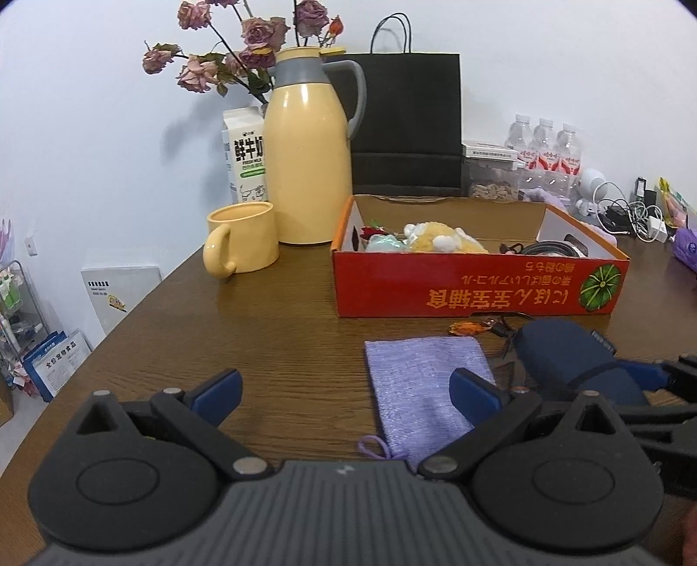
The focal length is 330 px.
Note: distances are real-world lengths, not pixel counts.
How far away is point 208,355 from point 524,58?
2.644 feet

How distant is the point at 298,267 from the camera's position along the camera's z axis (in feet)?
1.396

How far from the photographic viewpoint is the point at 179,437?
70 millimetres

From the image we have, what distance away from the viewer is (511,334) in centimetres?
26.8

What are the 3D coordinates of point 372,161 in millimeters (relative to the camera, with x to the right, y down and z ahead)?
(49, -240, 571)

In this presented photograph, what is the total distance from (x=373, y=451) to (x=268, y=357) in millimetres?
130

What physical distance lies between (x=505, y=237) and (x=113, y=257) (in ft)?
3.601

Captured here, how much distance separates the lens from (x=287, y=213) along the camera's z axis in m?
0.473

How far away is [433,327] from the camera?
0.294 m

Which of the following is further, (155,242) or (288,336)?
(155,242)

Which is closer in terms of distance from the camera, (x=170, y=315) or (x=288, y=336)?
(x=288, y=336)

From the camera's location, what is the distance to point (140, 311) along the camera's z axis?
0.347 m

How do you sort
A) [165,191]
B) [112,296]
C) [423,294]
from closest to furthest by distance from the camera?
[423,294] → [165,191] → [112,296]

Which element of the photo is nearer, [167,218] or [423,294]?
[423,294]

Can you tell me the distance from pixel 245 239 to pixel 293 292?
102 millimetres

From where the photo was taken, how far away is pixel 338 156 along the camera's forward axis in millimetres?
453

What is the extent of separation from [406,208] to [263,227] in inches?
8.42

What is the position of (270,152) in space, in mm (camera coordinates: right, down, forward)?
(-112, -204, 442)

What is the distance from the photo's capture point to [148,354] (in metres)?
0.275

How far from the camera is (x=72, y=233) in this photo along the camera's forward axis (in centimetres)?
84.0

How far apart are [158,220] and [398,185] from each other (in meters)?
0.658

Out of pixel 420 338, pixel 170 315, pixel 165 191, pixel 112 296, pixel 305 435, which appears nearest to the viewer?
pixel 305 435

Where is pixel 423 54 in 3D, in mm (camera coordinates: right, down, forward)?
(137, -423, 458)
